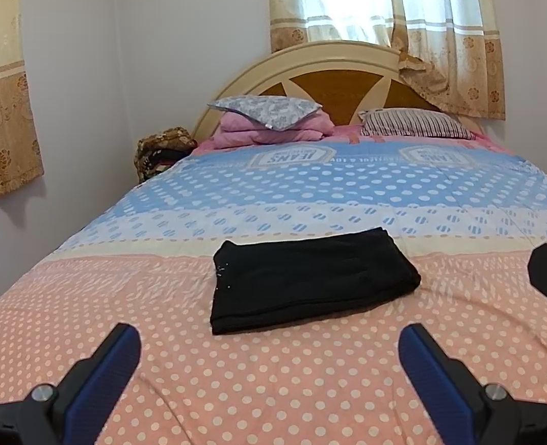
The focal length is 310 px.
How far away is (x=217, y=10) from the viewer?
1.671 meters

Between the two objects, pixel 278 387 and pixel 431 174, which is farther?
pixel 431 174

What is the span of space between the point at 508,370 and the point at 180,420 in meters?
0.347

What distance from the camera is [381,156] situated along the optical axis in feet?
3.646

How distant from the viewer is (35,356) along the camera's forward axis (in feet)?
1.038

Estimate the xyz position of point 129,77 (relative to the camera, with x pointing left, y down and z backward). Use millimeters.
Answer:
(1025, -1050, -1899)

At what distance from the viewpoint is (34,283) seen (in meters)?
0.501

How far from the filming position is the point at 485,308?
326 mm

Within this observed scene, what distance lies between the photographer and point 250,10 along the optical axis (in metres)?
1.652

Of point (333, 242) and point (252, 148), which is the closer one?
point (333, 242)

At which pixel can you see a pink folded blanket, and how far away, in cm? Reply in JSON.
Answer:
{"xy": [276, 130], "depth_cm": 136.4}

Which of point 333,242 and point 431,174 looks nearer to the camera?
point 333,242

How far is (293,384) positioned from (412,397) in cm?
12.4

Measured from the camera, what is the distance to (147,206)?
0.824 m

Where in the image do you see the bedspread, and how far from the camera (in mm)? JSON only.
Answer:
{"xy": [276, 423], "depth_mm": 249}

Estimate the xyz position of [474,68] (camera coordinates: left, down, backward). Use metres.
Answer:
(-1.249, -0.969, -1.473)

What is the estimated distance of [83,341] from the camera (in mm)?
350

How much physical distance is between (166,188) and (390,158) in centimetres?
80.3

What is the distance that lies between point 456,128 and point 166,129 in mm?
1807
